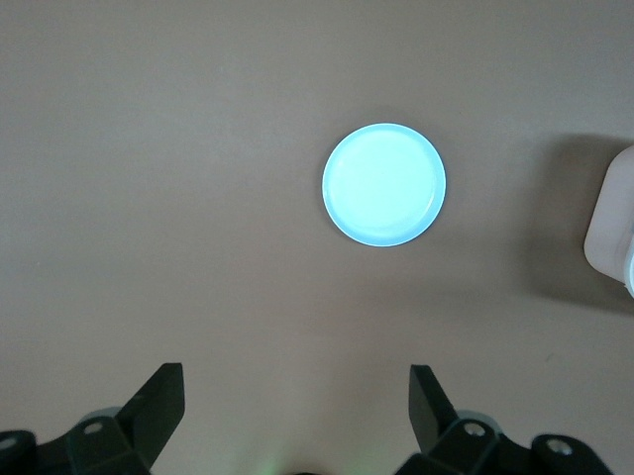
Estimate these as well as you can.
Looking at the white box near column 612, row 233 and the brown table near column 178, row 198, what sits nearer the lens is the white box.
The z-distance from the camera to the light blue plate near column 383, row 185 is 23.4 inches.
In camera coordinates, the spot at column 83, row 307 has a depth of 26.5 inches.
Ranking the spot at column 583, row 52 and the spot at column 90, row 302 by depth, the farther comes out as the spot at column 90, row 302.
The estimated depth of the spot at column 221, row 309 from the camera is 25.8 inches.
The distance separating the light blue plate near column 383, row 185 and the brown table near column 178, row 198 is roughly 13.1 inches.
